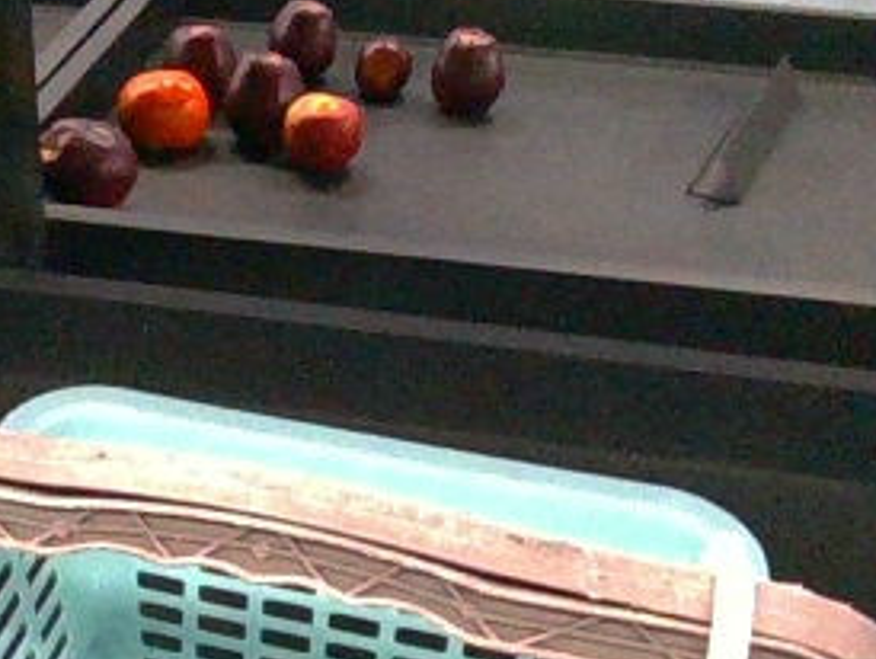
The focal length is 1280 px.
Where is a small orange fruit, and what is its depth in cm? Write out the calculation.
Location: (167, 113)
Opposite edges: (116, 111), (209, 111)
Size in the image = 209 - 116 = 93 px
True size ≈ 8.9 cm
Depth = focal length · true size / size in the image = 1280 · 8.9 / 93 = 122.5 cm
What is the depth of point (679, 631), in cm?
24.8
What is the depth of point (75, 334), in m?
0.856
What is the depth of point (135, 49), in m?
1.390
